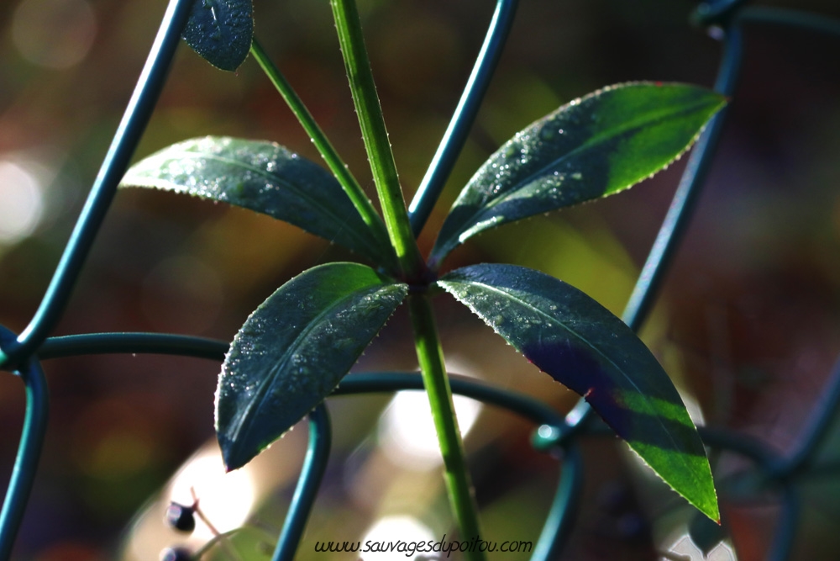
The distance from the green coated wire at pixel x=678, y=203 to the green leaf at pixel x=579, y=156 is 5 cm.
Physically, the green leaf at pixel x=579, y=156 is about 4 cm in length.
